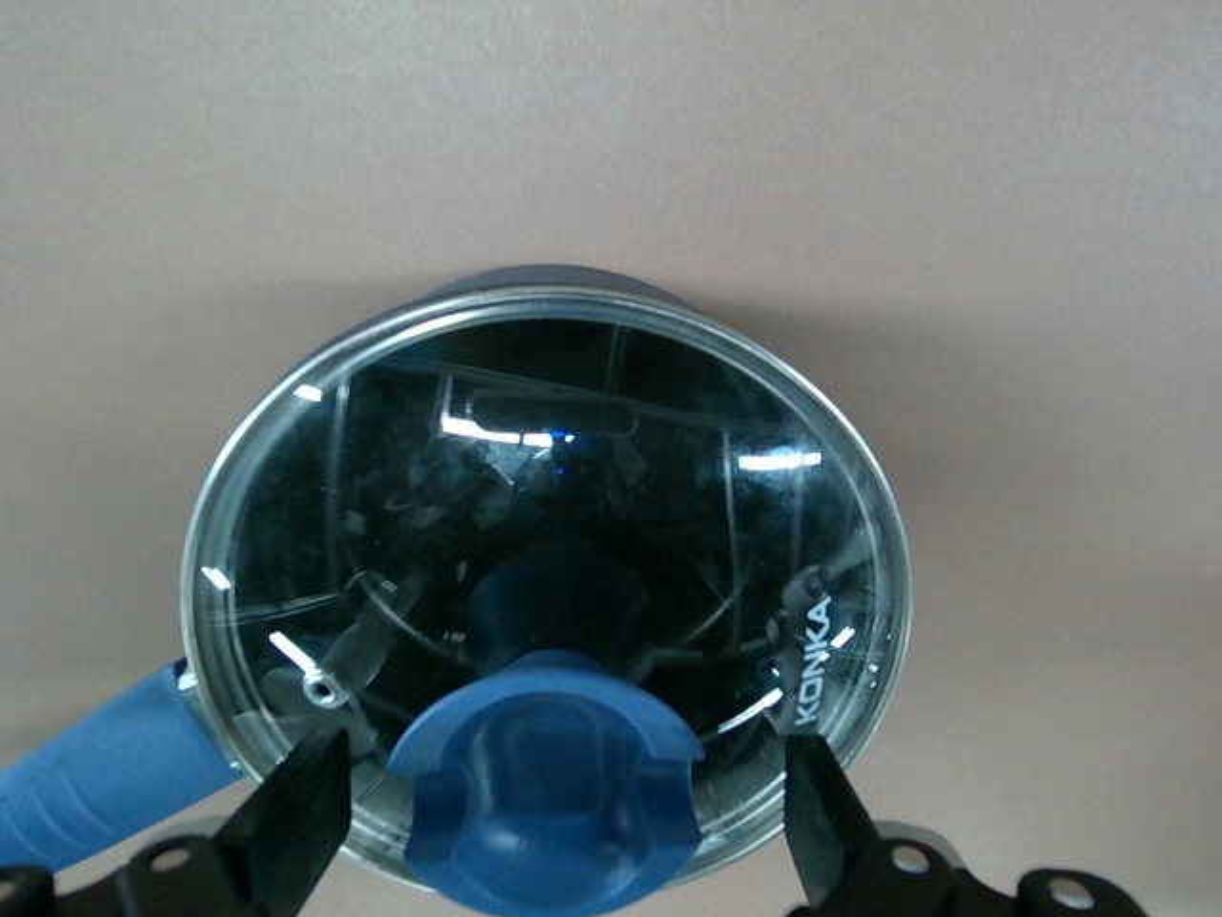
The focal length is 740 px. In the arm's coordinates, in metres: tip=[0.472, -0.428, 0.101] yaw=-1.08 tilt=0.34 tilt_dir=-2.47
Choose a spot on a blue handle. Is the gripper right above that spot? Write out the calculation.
Blue handle: pixel (96, 767)
Spot straight below the gripper: (570, 746)
Offset right in the picture: about -0.121 m
Offset up in the picture: about -0.021 m
Picture right, in the arm's axes = (cos(yaw), sin(yaw)) = (cos(-1.08), sin(-1.08)) = (0.471, -0.882)
Picture up, in the arm's axes = (-sin(yaw), cos(yaw)) = (0.882, 0.471)
Move = offset right * picture right + offset up * picture up = -0.121 * (0.471, -0.882) + (-0.021) * (0.882, 0.471) = (-0.076, 0.097) m
New position = tip + move = (0.472, -0.428) + (-0.076, 0.097) = (0.396, -0.331) m
Length of the move = sqrt((-0.076)^2 + 0.097^2) = 0.123 m
Lined up (within 0.02 m)? 0.123 >= 0.02, so no
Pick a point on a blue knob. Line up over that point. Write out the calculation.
Blue knob: pixel (545, 767)
Spot straight below the gripper: (570, 746)
Offset right in the picture: about -0.004 m
Offset up in the picture: about 0.016 m, ignoring height (the point only appears below the landing spot because of the viewpoint)
Picture right, in the arm's axes = (cos(yaw), sin(yaw)) = (cos(-1.08), sin(-1.08)) = (0.471, -0.882)
Picture up, in the arm's axes = (-sin(yaw), cos(yaw)) = (0.882, 0.471)
Move = offset right * picture right + offset up * picture up = -0.004 * (0.471, -0.882) + 0.016 * (0.882, 0.471) = (0.012, 0.011) m
New position = tip + move = (0.472, -0.428) + (0.012, 0.011) = (0.484, -0.417) m
Length of the move = sqrt(0.012^2 + 0.011^2) = 0.016 m
Already lined up (within 0.02 m)? 0.016 < 0.02, so yes
